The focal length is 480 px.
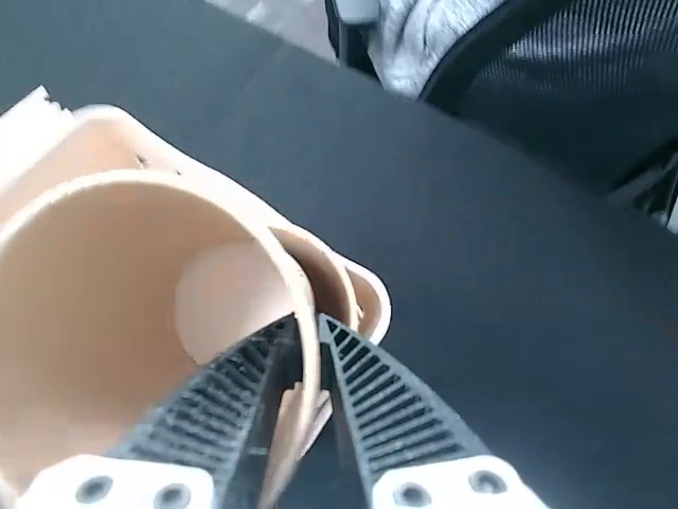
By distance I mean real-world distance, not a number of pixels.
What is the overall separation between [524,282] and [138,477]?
30.7 cm

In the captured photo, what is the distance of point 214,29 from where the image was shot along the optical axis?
0.40m

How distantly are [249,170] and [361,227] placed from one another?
9.3 cm

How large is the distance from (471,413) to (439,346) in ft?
0.15

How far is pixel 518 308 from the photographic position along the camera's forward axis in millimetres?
327

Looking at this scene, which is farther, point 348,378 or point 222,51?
point 222,51

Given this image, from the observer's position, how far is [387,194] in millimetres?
351

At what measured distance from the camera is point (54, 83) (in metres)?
0.37

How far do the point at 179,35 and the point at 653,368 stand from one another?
428 mm

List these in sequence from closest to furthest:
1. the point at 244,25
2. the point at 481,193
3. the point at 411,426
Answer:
the point at 411,426, the point at 481,193, the point at 244,25

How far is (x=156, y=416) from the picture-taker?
8.9 centimetres

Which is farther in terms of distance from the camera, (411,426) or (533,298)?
(533,298)

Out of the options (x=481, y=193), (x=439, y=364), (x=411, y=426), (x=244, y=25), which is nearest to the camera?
(x=411, y=426)

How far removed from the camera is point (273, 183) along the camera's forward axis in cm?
34.9

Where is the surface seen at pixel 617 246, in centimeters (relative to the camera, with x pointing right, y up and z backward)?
(20.2, 0.1, -34.5)

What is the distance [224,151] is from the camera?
357mm

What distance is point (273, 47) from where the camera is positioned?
1.292 ft

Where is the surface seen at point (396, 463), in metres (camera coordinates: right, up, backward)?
(0.011, -0.037, -0.083)

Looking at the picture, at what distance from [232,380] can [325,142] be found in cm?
28.4

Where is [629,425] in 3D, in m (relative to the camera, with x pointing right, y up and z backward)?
(0.192, -0.115, -0.311)

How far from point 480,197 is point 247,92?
19.6cm

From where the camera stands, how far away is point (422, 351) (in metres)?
0.32

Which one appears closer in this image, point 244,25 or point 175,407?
point 175,407
